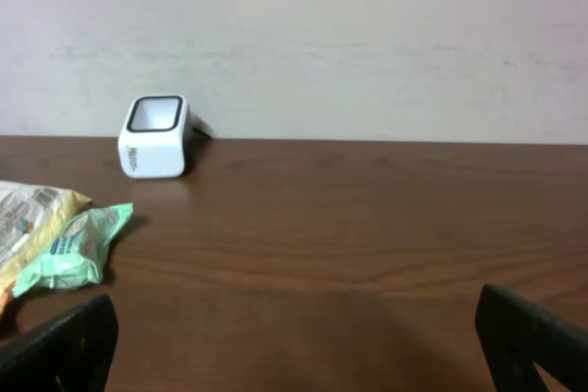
Say right or left: where is the yellow-white packet seen at 5,219 relative to the gripper jaws in the photo? -> left
Would a person carrying the white barcode scanner over to the yellow-white packet seen at 5,219 have to move it toward the right or the left side of the photo? -> left
Getting the white barcode scanner to the green packet seen at 66,267 means moving it which way on screen, right or left? -> left
If the robot picked up the green packet seen at 66,267 and carried it over to the white barcode scanner, would it move up or down in the image? -> up
